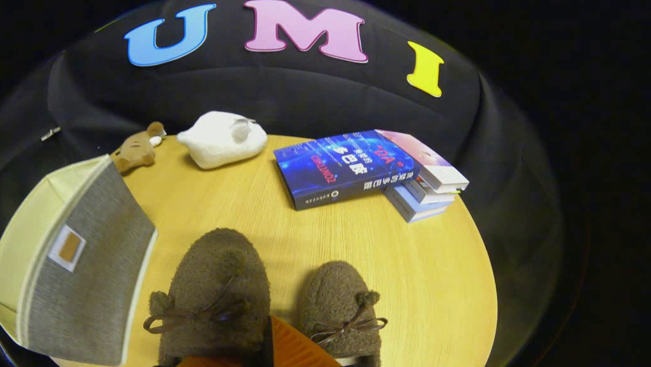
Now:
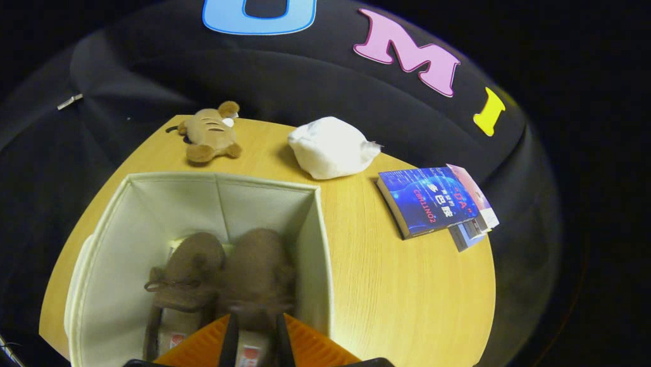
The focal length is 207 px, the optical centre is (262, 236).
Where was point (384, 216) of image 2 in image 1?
[276, 190]
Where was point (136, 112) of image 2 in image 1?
[104, 141]
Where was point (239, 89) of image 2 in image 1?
[168, 110]
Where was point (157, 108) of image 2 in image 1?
[117, 137]
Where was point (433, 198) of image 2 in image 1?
[338, 159]
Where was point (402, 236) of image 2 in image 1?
[294, 207]
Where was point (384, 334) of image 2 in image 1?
hidden
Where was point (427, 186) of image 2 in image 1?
[333, 149]
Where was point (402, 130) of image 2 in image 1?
[324, 112]
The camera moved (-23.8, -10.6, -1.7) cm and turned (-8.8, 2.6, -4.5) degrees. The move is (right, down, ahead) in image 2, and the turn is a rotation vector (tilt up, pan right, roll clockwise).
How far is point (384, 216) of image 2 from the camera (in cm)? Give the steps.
In image 1: (276, 190)
Lens distortion: too large to triangulate
Estimated depth ≈ 38.0 cm
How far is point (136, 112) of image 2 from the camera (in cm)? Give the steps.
In image 1: (104, 141)
Lens distortion: too large to triangulate
Estimated depth ≈ 53.9 cm
